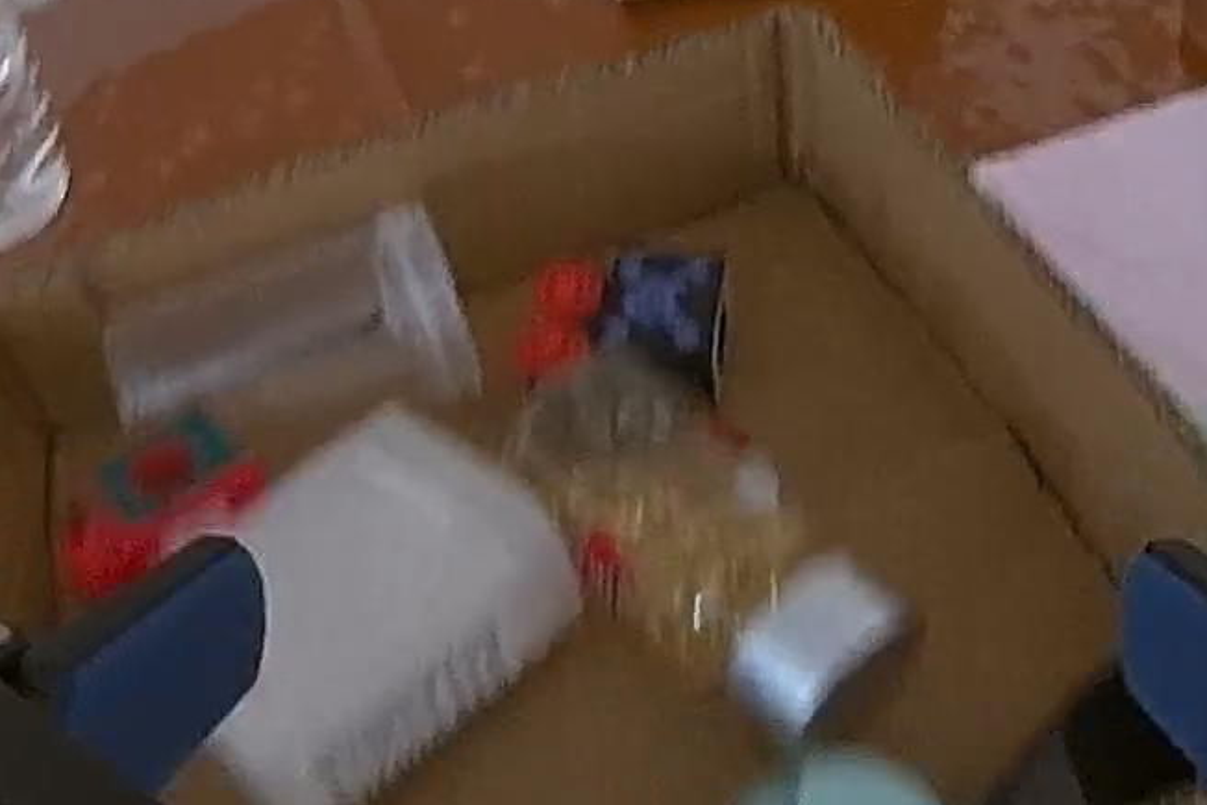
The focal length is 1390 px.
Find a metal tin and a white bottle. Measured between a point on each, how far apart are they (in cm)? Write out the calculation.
Metal tin: pixel (819, 643), depth ≈ 25.0 cm
White bottle: pixel (415, 615), depth ≈ 26.1 cm
Difference across the image ≈ 7.8 cm
Depth difference = 26.1 - 25.0 = 1.1 cm
Straight-line distance = sqrt(difference across the image^2 + depth difference^2) = sqrt(7.8^2 + 1.1^2) = 7.9 cm
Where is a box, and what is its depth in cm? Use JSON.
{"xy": [856, 97], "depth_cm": 35.6}
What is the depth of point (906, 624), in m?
0.260
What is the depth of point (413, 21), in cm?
53.1
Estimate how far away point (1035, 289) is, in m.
0.295
